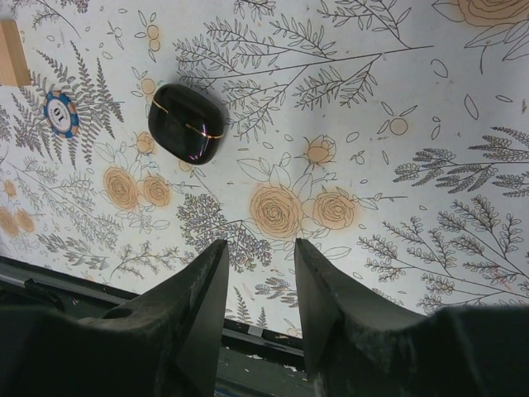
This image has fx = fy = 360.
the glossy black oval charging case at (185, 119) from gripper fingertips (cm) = 11.3
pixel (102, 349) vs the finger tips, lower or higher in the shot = lower
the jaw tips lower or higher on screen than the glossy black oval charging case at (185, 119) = lower
